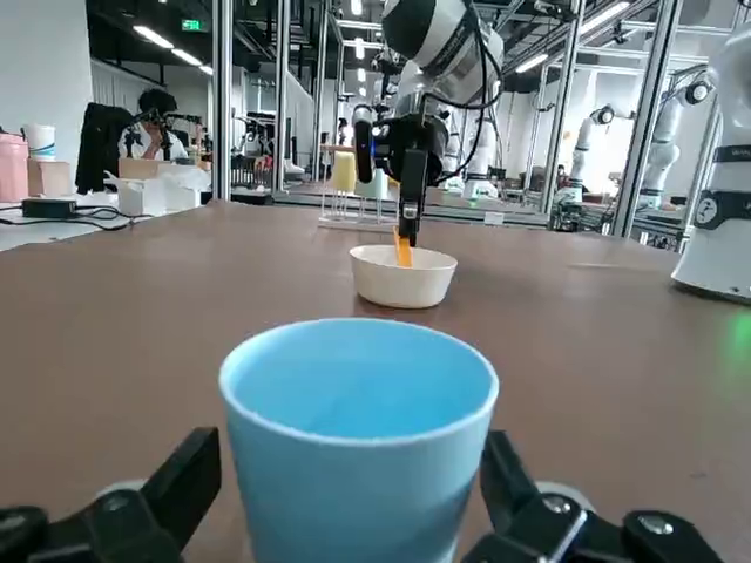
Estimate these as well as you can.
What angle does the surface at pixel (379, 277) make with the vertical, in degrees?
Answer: 11 degrees
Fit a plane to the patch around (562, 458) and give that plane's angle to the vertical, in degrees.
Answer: 90 degrees
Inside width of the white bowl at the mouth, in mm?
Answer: 100 mm
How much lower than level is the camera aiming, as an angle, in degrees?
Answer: 14 degrees
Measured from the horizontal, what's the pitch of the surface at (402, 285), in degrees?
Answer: 81 degrees
